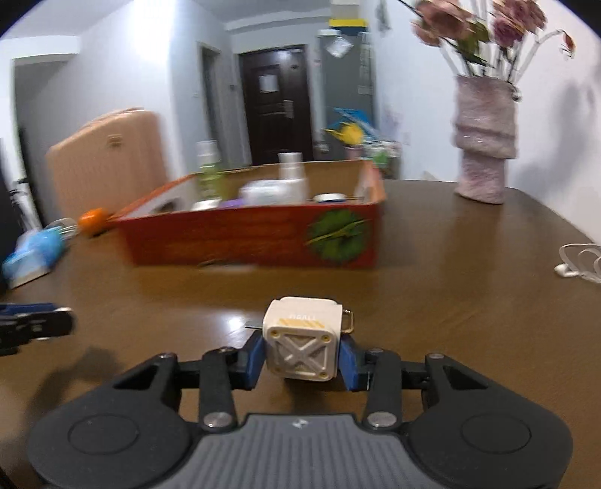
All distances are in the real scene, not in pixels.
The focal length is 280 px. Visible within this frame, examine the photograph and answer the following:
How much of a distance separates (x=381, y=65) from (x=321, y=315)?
263.1cm

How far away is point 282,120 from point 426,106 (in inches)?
140.42

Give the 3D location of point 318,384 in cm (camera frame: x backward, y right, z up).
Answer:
(-17.0, 1.1, -7.4)

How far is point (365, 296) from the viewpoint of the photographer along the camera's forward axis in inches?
9.57

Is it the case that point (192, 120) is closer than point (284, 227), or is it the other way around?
point (284, 227)

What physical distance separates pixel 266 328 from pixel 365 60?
3.10 m

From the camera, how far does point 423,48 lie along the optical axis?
99.2 centimetres

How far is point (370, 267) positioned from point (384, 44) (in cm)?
236.8

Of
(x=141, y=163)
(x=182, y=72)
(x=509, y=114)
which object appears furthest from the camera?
(x=182, y=72)

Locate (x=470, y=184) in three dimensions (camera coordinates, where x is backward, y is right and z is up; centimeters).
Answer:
(-43.9, 31.8, 16.0)

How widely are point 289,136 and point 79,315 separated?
468.3cm

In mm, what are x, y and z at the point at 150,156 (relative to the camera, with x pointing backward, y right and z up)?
(-513, -332, 248)

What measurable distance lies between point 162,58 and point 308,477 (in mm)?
3134

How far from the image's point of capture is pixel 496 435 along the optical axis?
0.147ft

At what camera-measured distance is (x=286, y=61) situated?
362.7cm

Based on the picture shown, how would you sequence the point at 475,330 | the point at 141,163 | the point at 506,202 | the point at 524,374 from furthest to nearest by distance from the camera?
the point at 141,163
the point at 506,202
the point at 475,330
the point at 524,374

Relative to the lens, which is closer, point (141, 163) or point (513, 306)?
point (513, 306)

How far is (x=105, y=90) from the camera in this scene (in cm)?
202.5

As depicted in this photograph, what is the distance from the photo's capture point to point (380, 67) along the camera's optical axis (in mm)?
1946

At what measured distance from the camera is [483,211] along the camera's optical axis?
0.40 meters

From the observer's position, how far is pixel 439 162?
1.13 metres

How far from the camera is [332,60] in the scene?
89.75 inches

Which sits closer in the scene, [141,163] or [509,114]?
[509,114]
